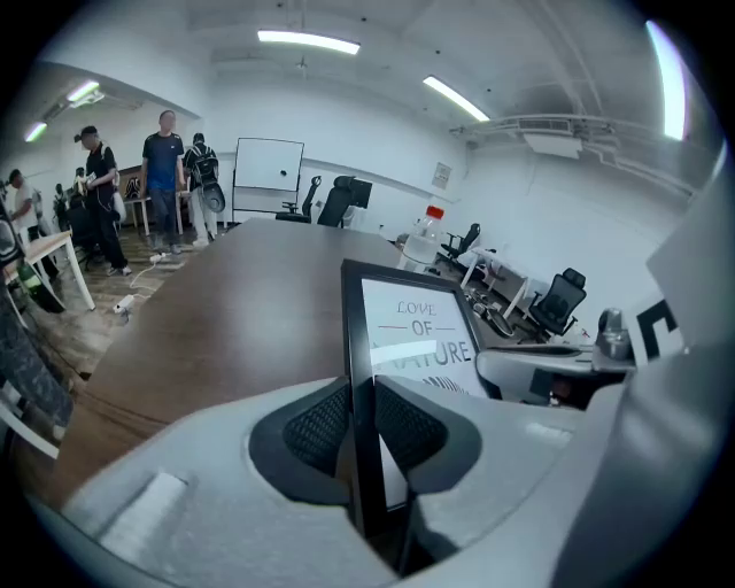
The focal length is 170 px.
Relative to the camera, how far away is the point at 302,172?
112.52 inches

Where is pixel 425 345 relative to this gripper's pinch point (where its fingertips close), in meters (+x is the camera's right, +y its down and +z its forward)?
(0.047, -0.007, 0.030)

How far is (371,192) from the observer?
11.282ft

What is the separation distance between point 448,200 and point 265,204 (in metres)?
4.246

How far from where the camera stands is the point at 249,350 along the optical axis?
21.2 cm

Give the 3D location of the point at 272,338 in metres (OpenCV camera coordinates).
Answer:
(-0.136, 0.072, 0.244)

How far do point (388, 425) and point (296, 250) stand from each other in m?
0.569

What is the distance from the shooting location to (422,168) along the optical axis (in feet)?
10.878

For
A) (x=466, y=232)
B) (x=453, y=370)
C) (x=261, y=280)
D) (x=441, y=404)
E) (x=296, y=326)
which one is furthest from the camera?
(x=466, y=232)

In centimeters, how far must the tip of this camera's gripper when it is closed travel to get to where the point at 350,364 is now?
1.6

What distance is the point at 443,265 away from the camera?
12.338 feet

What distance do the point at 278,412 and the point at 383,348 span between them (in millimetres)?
86

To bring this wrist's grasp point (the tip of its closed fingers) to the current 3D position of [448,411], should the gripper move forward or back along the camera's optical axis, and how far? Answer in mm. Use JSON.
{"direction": "back", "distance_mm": 50}

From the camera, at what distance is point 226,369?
17.8 cm

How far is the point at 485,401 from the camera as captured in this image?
2.49 inches

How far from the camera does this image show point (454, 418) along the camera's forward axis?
0.180 feet

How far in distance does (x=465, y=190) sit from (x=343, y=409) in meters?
5.025

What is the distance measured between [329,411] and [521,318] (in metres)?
3.588

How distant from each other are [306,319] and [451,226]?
476.1 cm

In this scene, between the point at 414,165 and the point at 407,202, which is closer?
the point at 414,165

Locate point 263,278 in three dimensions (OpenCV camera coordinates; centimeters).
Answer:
(-22.8, -2.9, 37.2)

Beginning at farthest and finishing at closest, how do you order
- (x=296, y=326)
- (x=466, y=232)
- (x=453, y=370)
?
(x=466, y=232), (x=296, y=326), (x=453, y=370)

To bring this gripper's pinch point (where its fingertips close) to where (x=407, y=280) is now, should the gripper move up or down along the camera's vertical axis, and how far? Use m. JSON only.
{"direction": "up", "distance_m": 0.063}

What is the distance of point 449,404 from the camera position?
6.5 cm

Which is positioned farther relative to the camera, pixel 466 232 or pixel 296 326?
pixel 466 232

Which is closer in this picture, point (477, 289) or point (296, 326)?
point (296, 326)

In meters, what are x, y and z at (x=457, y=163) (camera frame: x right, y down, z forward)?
(2.354, -3.136, 3.377)
